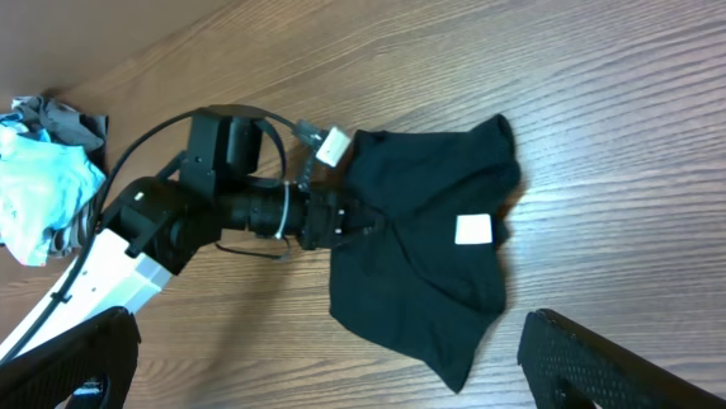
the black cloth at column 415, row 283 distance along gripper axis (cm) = 29.8
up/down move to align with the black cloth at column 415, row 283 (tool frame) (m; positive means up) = -0.227
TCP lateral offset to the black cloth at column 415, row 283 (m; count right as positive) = 0.095
